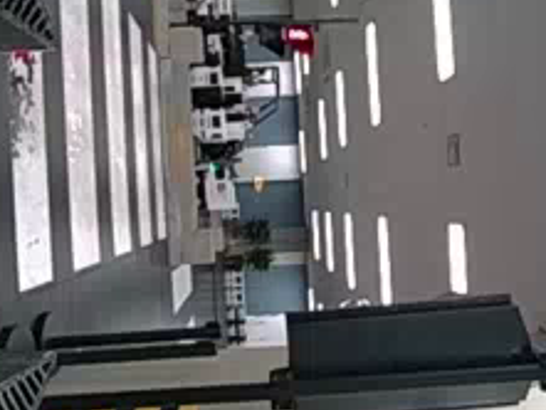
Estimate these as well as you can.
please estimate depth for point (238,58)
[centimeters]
951 centimeters.
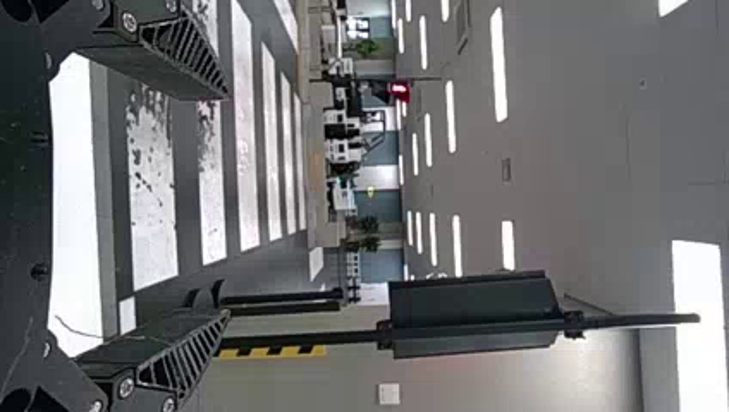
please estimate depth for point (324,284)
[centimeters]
815 centimeters.
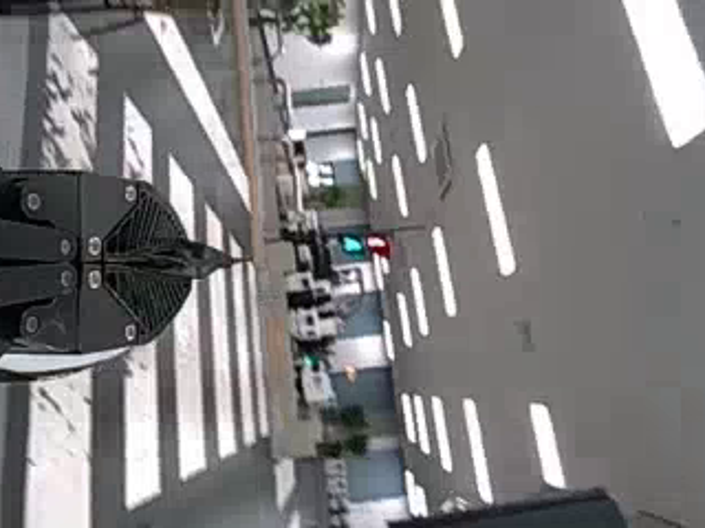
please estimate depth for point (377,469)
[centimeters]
1272 centimeters.
